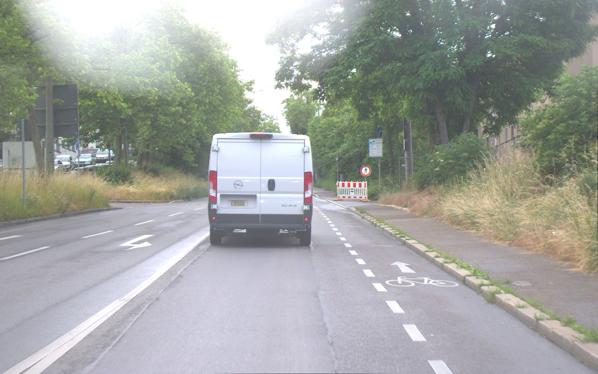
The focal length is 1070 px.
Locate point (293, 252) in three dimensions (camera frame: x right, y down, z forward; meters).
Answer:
(-0.06, 1.25, 19.40)

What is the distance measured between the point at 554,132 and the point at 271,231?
8081mm

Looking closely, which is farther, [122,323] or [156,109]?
[156,109]

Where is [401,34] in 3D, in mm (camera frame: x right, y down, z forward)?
(4115, -5811, 42033)

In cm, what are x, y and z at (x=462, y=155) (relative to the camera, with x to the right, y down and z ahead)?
(497, -82, 3210)

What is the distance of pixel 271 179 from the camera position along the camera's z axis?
19947 millimetres

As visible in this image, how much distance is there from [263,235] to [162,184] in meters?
36.5

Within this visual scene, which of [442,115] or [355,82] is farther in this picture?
[355,82]

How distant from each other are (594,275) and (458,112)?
25.0 metres

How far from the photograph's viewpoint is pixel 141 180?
191 feet

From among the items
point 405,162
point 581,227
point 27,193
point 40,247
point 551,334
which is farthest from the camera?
point 405,162

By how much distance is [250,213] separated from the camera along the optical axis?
19.9 m

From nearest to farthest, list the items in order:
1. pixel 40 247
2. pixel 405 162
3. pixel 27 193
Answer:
pixel 40 247
pixel 27 193
pixel 405 162

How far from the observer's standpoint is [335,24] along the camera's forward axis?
43.7 meters

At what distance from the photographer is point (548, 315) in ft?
34.3

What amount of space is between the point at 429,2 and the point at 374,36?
8.26 ft

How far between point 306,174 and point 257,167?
0.93 meters

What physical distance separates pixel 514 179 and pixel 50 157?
20026 mm

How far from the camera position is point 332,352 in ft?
29.0

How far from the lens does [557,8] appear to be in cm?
3589

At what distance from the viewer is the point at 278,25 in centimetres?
4257

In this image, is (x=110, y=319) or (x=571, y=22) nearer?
(x=110, y=319)

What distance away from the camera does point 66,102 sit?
1638 inches
